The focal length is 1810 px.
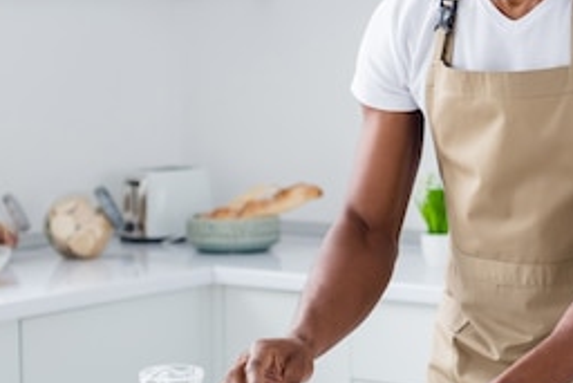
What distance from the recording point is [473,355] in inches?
98.2

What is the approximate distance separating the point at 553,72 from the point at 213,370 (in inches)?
70.7

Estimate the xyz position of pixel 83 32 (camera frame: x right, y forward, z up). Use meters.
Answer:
(-0.49, 4.39, 0.38)

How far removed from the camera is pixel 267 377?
2.08 meters

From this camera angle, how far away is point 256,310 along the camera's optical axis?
3.94 m

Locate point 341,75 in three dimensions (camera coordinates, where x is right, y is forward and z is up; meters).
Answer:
(0.13, 4.40, 0.28)

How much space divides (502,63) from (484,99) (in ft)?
0.18

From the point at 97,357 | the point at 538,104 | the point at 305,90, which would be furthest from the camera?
the point at 305,90

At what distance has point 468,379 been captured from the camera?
2.49 metres

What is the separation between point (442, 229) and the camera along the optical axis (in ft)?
12.8

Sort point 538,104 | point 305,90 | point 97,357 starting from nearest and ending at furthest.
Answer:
point 538,104
point 97,357
point 305,90

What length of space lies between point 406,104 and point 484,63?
13 cm

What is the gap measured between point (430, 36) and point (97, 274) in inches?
63.1

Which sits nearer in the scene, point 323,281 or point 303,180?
point 323,281

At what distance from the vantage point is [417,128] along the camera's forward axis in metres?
2.53

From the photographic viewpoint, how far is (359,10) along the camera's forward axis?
436 cm

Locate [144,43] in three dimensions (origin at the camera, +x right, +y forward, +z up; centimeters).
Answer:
(-36, 458, 37)

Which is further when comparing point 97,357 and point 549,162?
point 97,357

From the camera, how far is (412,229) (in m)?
4.33

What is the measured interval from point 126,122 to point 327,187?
0.53 metres

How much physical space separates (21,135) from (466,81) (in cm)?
202

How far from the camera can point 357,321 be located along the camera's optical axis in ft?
7.86

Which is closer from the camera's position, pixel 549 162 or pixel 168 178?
pixel 549 162
